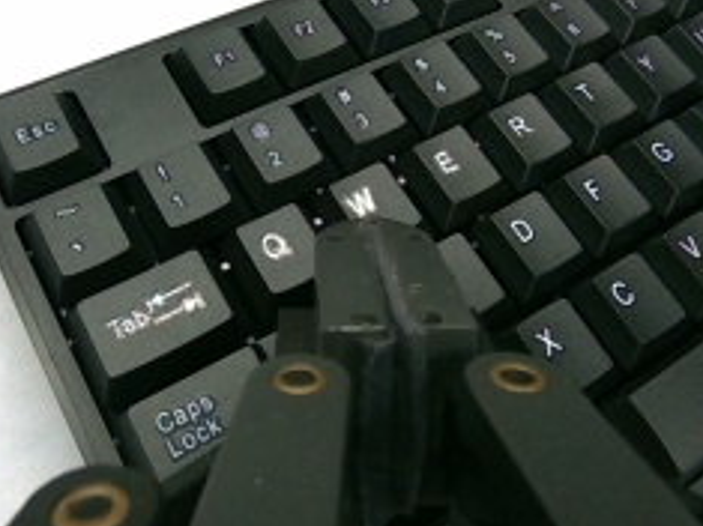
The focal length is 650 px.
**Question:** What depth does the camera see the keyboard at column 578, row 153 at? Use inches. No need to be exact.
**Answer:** about 5 inches

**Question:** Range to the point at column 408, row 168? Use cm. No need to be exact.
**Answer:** about 12 centimetres

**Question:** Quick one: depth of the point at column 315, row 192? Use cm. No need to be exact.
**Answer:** about 12 centimetres

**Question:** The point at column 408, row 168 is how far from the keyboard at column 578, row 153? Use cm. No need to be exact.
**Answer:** about 4 centimetres

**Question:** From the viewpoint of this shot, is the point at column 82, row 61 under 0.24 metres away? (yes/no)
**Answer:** yes

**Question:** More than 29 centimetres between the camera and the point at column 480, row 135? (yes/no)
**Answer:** no

